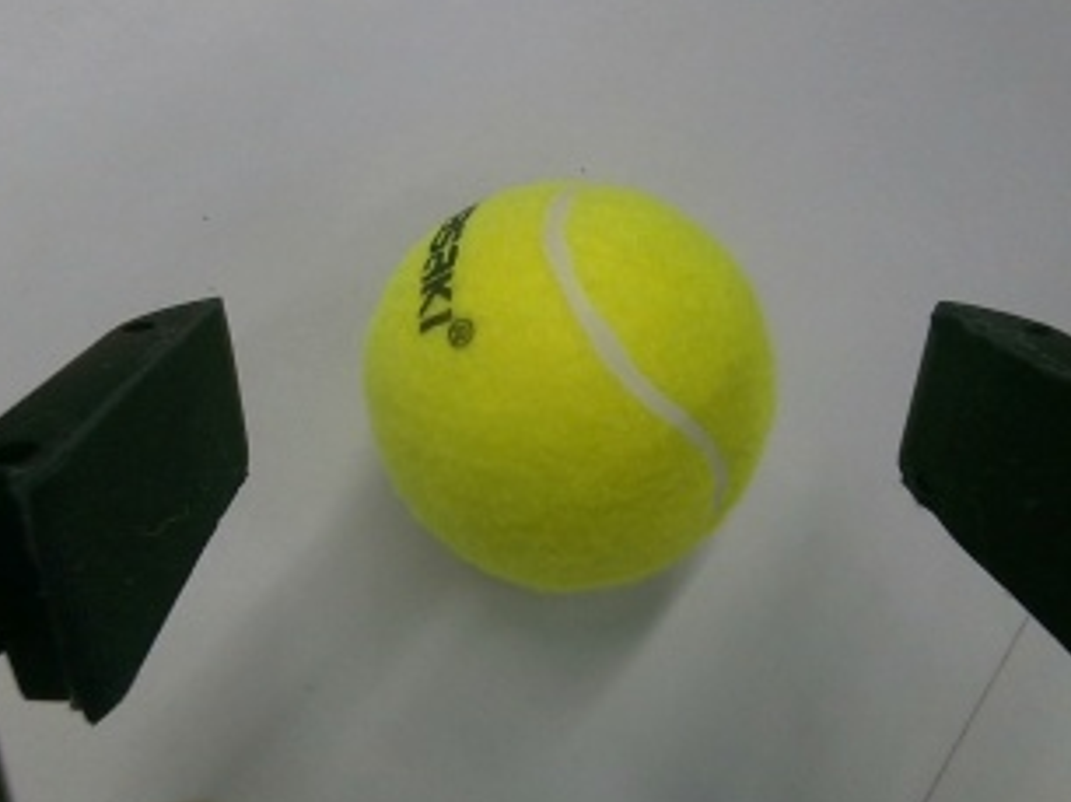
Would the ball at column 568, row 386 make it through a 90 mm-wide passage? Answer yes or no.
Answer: Yes.
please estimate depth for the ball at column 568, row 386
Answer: Around 3.8 in.
